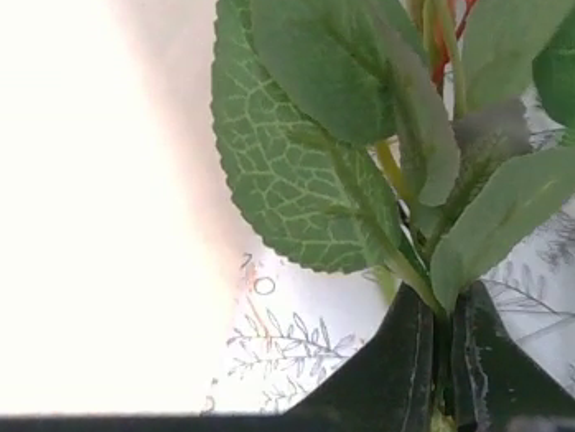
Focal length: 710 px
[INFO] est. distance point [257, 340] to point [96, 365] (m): 0.053
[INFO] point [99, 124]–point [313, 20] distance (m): 0.116
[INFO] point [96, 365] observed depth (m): 0.242
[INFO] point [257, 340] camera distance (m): 0.225
